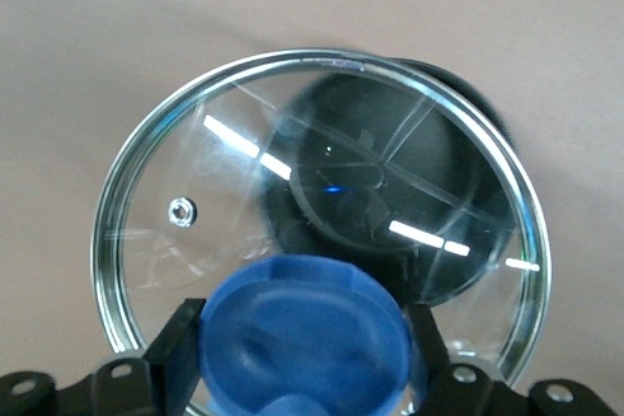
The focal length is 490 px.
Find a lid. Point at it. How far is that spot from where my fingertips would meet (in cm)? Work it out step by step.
Where the fingertips would meet: pixel (306, 342), depth: about 16.4 cm
Lid: pixel (371, 163), depth: about 25.3 cm
Forward = object depth - fingertip depth = 25.3 - 16.4 = 8.9 cm
Right of the fingertips: about 2.8 cm
Down from the fingertips: about -5.8 cm
Total distance = sqrt(forward^2 + right^2 + down^2) = sqrt(8.9^2 + 2.8^2 + (-5.8)^2) = 11.0 cm
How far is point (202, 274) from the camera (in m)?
0.281
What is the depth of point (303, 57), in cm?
17.9
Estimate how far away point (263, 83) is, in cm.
24.5
